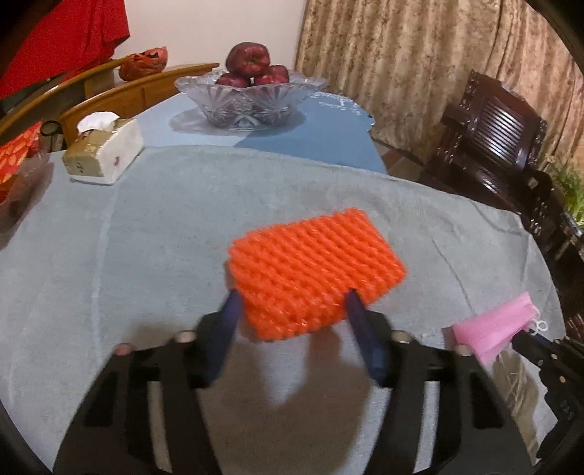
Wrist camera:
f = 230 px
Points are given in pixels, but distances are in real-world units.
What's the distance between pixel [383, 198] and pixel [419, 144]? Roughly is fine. 185 centimetres
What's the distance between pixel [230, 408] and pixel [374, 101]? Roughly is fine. 209 centimetres
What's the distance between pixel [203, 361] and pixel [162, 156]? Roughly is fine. 27 centimetres
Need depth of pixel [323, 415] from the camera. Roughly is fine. 9 centimetres
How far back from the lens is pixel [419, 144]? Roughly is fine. 157 centimetres
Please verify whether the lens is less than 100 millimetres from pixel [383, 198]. No
